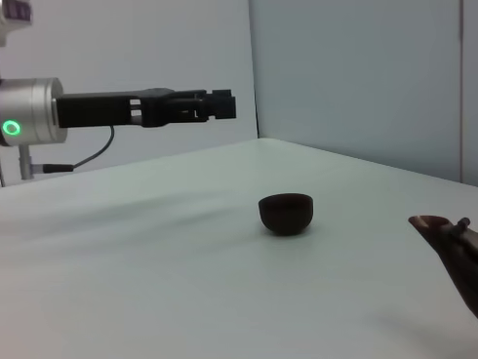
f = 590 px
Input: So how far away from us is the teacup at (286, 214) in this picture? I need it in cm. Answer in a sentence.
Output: The camera sees the teacup at (286, 214) at a depth of 52.7 cm.
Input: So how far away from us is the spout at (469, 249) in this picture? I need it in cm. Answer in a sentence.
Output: The camera sees the spout at (469, 249) at a depth of 27.5 cm.
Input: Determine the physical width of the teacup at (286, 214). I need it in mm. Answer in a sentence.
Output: The teacup at (286, 214) measures 48 mm across.
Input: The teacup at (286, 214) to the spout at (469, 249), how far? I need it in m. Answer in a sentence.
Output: The distance separating the teacup at (286, 214) and the spout at (469, 249) is roughly 0.262 m.
